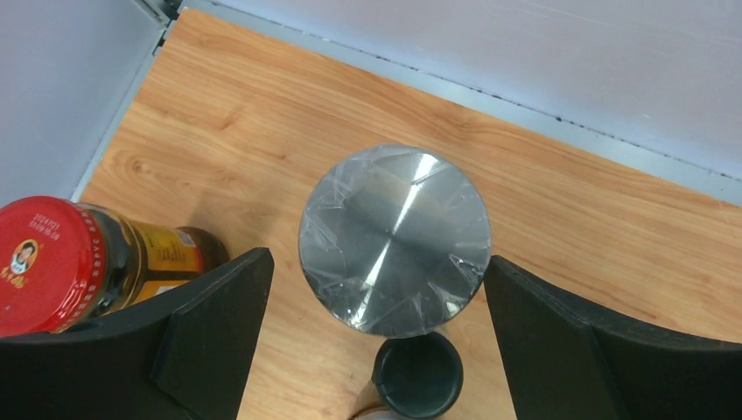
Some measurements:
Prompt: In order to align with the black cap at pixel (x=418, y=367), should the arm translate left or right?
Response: right

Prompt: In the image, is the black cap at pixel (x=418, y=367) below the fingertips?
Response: yes

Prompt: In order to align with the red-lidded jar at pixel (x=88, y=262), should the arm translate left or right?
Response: left

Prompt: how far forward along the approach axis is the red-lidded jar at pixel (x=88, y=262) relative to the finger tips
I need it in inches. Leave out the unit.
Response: 0.3

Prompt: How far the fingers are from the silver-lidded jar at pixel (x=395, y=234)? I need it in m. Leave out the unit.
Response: 0.022

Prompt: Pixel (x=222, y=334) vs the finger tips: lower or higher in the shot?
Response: lower

